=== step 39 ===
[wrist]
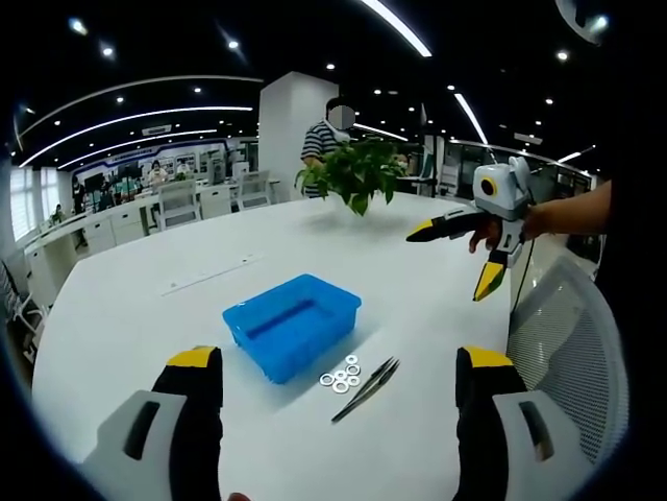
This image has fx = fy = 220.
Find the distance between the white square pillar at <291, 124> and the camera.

2.853 meters

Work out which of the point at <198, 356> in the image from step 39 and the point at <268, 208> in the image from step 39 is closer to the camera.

The point at <198, 356> in the image from step 39

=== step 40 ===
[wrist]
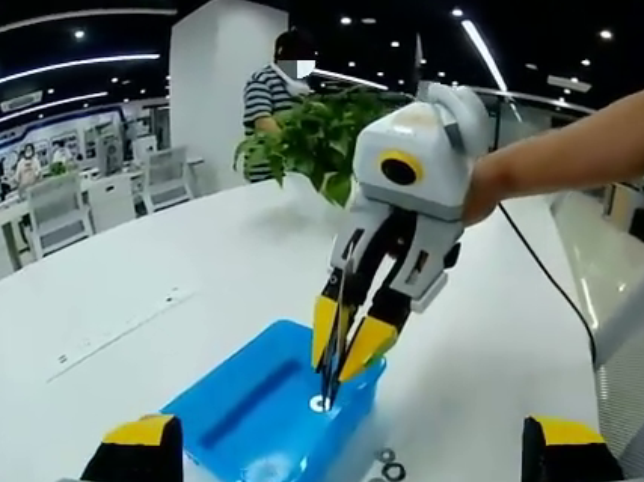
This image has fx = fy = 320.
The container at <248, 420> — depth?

0.252 meters

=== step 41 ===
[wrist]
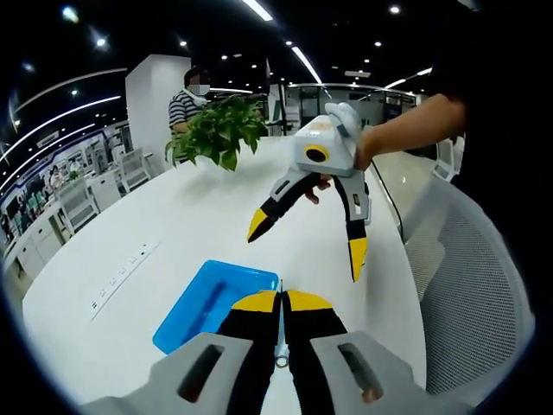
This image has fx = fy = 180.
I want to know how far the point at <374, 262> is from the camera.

0.305 meters

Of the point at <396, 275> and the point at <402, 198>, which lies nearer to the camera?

The point at <396, 275>

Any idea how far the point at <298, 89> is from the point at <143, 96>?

4.696 meters

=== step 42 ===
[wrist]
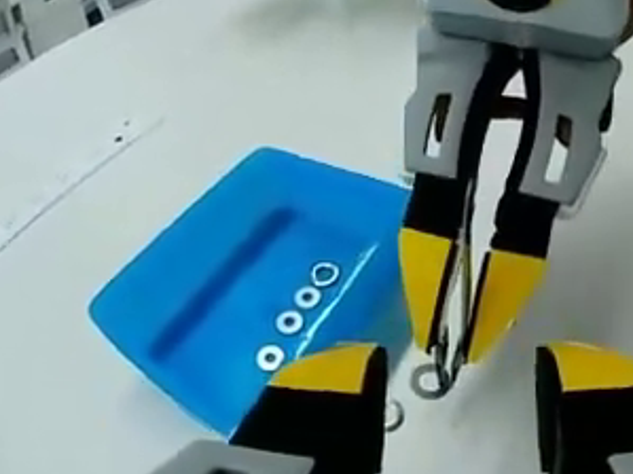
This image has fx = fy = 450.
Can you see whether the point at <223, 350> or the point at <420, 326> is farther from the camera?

The point at <223, 350>

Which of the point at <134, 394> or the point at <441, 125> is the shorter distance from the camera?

The point at <441, 125>

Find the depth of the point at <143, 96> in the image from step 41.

1.977 meters

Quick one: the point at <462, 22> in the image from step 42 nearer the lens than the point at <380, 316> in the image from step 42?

Yep

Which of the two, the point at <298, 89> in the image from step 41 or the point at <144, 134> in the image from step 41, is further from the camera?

The point at <298, 89> in the image from step 41

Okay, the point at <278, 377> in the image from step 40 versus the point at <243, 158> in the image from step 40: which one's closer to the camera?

The point at <278, 377> in the image from step 40

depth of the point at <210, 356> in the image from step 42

0.257 meters

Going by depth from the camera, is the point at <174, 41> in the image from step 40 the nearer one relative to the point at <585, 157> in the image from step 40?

Nope

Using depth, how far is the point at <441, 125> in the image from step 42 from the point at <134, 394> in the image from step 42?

0.231 meters

